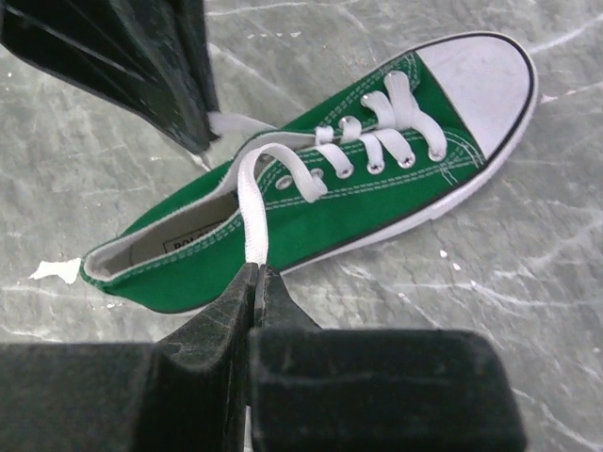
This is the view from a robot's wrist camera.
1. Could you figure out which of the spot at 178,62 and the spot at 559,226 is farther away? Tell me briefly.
The spot at 559,226 is farther.
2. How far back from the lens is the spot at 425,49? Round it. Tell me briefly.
Somewhere near 9 inches.
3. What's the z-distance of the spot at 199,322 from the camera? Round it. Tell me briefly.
Somewhere near 4 inches.
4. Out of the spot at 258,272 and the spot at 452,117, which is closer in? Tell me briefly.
The spot at 258,272, it seems.
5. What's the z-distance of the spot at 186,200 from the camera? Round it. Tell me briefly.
Close to 8 inches.
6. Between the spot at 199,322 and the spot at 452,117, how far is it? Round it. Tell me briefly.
I get 7 inches.
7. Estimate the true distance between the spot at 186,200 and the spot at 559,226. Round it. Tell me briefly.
I get 9 inches.
